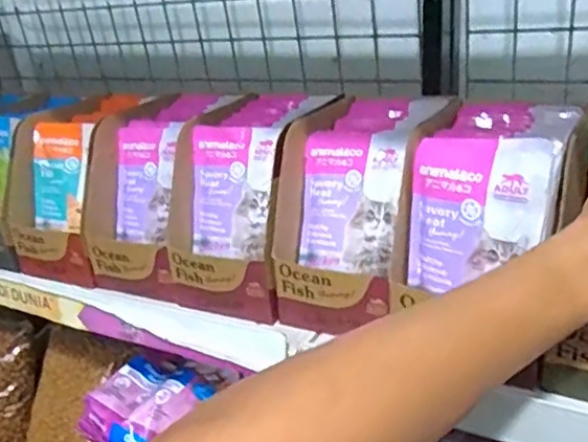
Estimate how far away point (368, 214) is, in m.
0.460
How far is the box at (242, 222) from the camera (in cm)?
57.2
